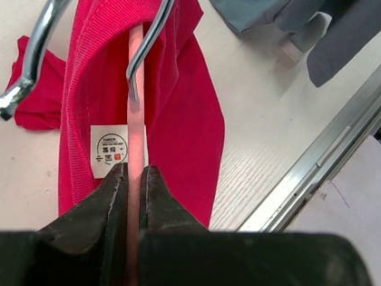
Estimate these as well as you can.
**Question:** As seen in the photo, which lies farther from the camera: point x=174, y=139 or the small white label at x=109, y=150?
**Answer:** Point x=174, y=139.

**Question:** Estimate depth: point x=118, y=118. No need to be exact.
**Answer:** Approximately 16 centimetres.

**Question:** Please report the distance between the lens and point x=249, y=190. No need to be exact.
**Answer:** Approximately 45 centimetres.

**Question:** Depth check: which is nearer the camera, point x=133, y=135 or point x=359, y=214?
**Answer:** Point x=133, y=135.

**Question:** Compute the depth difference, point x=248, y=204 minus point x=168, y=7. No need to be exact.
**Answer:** Approximately 31 centimetres.

